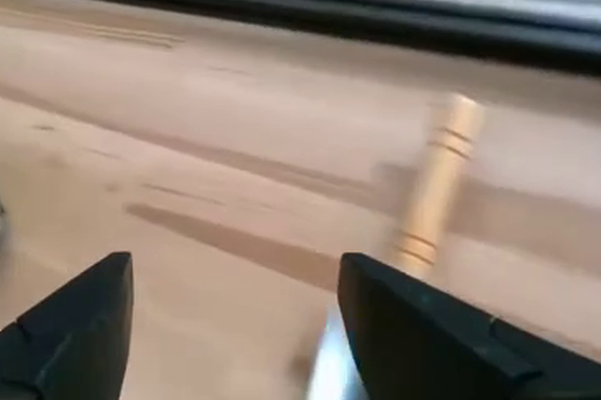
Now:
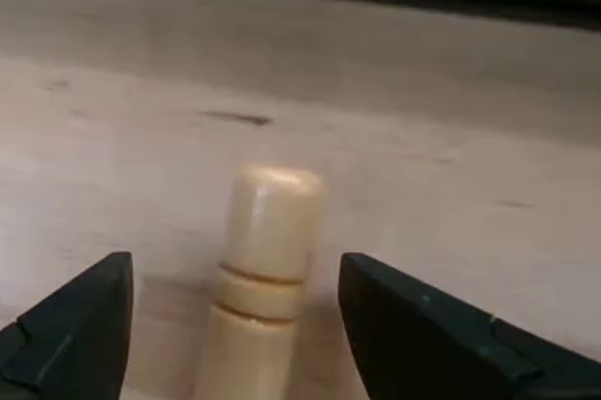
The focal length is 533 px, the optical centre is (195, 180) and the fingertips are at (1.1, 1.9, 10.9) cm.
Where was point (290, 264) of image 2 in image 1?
[473, 138]
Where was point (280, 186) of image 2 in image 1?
[468, 104]
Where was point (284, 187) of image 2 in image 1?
[469, 104]
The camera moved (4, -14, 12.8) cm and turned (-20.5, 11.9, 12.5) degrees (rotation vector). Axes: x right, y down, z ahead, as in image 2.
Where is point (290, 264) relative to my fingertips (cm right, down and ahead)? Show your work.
Match in image 1: (473, 138)
Lens distortion: small
With the camera's turn undone = (473, 138) rotated by (20.5, -11.9, -12.5) degrees = (330, -107)
Disparity in y = -107 - 264 = -371 px
Pixels from centre = -107 - 180 = -287 px
Depth = (focal length × move down - pixels from centre × move ahead) / disparity = (533 × (-14) - (-287) × 12.8) / (-371) = (-7462 - (-3673.6)) / (-371) = -3788.4 / (-371) = 10.2 cm
Right of the camera = (x - centre x) × depth / focal length = (290 - 195) × 10.2 / 533 = 1.8 cm
Down from the camera = (y - centre y) × depth / focal length = (264 - 180) × 10.2 / 533 = 1.6 cm
From the fingertips = (right, down, depth) - fingertips = (1.8, 1.6, 10.2) - (1.1, 1.9, 10.9) = (0.7, -0.3, -0.7) cm
Between the fingers? yes
